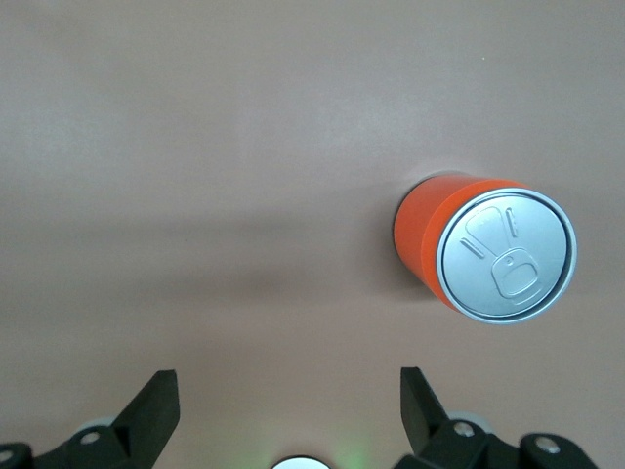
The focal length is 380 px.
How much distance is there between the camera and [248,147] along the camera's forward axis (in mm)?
613

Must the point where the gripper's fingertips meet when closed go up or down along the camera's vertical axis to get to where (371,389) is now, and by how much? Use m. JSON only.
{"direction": "down", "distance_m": 0.223}

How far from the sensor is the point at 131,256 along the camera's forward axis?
0.648m

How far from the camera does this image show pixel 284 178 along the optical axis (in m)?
0.622

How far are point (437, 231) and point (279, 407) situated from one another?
0.467 meters

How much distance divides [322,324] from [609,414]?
1.848ft

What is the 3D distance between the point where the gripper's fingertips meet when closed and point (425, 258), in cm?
33.9

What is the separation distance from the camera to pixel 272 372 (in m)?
0.689

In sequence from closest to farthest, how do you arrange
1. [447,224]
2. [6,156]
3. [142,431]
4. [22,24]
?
1. [142,431]
2. [447,224]
3. [22,24]
4. [6,156]

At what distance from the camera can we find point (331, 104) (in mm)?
599

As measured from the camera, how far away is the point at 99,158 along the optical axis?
2.024ft

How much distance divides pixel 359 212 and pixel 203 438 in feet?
1.707

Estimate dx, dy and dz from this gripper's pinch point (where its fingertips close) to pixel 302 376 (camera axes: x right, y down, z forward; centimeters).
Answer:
(-1.3, 19.8, 52.7)

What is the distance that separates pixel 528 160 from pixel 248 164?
1.504 feet

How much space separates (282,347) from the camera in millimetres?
680

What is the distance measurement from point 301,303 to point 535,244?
37.7cm

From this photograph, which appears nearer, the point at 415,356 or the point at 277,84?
the point at 277,84

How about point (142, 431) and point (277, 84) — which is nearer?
point (142, 431)

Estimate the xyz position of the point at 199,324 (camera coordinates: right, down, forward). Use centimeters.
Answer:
(-20.5, 15.8, 67.2)

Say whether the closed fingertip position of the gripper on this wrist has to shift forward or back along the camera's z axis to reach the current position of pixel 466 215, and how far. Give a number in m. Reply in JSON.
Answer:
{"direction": "forward", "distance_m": 0.265}

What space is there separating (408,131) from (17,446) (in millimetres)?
597

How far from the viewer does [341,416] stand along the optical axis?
706 mm

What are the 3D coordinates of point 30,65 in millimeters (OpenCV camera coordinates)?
(-447, -268, 590)

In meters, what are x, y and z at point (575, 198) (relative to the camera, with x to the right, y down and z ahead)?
(0.435, -0.062, 0.624)

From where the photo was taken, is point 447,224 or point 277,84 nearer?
point 447,224

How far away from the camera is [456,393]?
2.280 ft

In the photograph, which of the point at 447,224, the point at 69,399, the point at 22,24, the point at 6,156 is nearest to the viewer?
the point at 447,224
